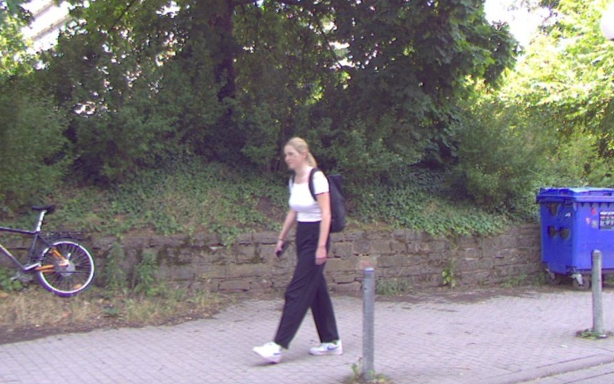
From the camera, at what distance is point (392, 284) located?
29.6 ft

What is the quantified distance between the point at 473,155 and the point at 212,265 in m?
4.37

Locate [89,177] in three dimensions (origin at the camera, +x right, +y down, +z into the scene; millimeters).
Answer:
(-2738, -176, 8295)

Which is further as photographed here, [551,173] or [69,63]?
[551,173]

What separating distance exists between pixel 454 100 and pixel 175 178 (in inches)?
214

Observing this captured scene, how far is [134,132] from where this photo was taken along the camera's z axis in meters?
8.34

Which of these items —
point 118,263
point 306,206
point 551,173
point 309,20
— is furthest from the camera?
point 309,20

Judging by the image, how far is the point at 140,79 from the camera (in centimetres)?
842

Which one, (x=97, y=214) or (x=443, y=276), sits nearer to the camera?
(x=97, y=214)

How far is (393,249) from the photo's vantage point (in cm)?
929

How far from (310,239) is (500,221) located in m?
5.35

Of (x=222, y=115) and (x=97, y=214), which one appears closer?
(x=97, y=214)

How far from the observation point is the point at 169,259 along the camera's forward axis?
25.4 feet

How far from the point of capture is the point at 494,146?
10.1m

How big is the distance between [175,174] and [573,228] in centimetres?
546

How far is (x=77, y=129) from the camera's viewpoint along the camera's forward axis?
26.7ft

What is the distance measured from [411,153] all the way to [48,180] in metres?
5.85

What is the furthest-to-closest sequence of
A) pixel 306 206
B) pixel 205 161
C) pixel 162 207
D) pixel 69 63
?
pixel 205 161, pixel 69 63, pixel 162 207, pixel 306 206

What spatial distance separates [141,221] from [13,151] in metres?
1.63

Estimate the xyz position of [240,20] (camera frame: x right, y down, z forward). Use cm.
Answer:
(-145, -354, 1445)

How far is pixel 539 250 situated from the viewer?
10208 millimetres

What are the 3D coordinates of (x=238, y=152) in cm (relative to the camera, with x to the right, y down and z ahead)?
(-101, -55, 993)

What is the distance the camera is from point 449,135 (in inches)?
453
